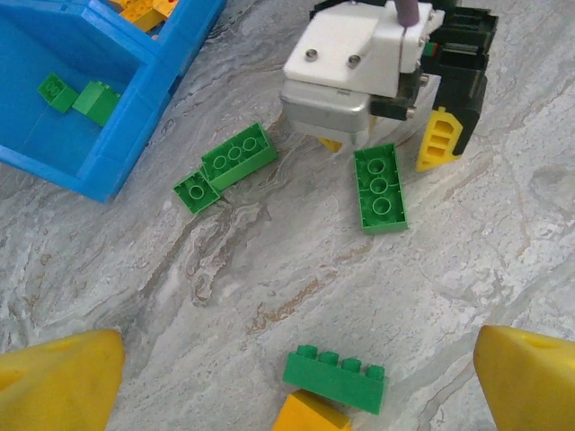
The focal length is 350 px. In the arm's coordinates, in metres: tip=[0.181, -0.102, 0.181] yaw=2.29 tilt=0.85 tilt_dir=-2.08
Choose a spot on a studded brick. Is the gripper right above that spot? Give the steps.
Studded brick: at (334, 379)
Where the gripper would land: (385, 342)
Gap right in the image ~ -0.029 m
Gap up in the image ~ -0.022 m
Image right, in the arm's axes = (cos(yaw), sin(yaw)) = (cos(2.29), sin(2.29)) = (-0.659, 0.752)
Image up, in the arm's axes = (-sin(yaw), cos(yaw)) = (-0.752, -0.659)
Move = gap right * image right + gap up * image up = -0.029 * (-0.659, 0.752) + (-0.022) * (-0.752, -0.659) = (0.036, -0.007) m
New position = tip + move = (0.181, -0.102) + (0.036, -0.007) = (0.217, -0.109) m
Distance to move = sqrt(0.036**2 + (-0.007)**2) = 0.037 m
Lined up (within 0.02 m)? 0.037 >= 0.02, so no
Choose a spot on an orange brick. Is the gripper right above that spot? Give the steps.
Orange brick: at (310, 416)
Where the gripper would land: (385, 342)
Gap right in the image ~ -0.045 m
Gap up in the image ~ -0.043 m
Image right, in the arm's axes = (cos(yaw), sin(yaw)) = (cos(2.29), sin(2.29)) = (-0.659, 0.752)
Image up, in the arm's axes = (-sin(yaw), cos(yaw)) = (-0.752, -0.659)
Move = gap right * image right + gap up * image up = -0.045 * (-0.659, 0.752) + (-0.043) * (-0.752, -0.659) = (0.062, -0.006) m
New position = tip + move = (0.181, -0.102) + (0.062, -0.006) = (0.243, -0.108) m
Distance to move = sqrt(0.062**2 + (-0.006)**2) = 0.062 m
Lined up (within 0.02 m)? 0.062 >= 0.02, so no
